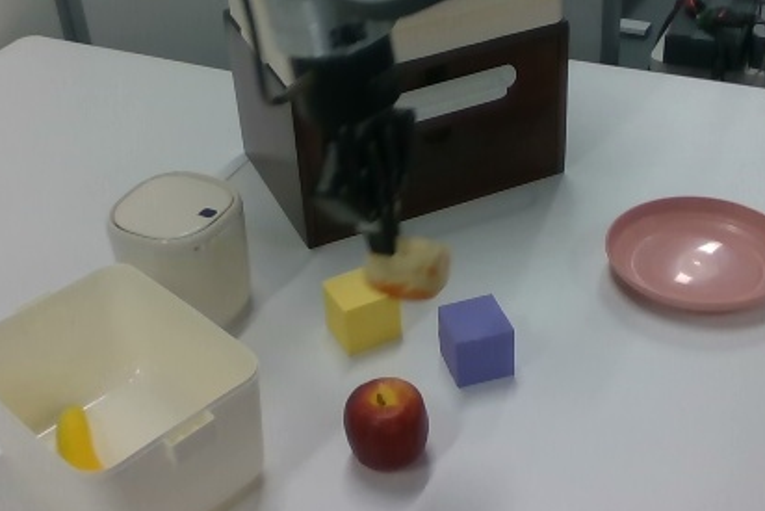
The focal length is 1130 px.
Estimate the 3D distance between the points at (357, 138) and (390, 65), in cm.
5.8
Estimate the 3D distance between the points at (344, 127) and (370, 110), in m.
0.023
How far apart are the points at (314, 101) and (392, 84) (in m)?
0.056
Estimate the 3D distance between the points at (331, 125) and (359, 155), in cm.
3.4
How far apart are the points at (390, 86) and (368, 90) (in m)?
0.020
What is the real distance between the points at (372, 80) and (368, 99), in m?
0.013
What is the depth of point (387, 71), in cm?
78.4
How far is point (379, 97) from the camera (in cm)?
78.4
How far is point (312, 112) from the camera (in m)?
0.795
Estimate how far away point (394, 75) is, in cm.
79.3
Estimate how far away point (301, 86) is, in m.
0.791
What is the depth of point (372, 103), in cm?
78.2
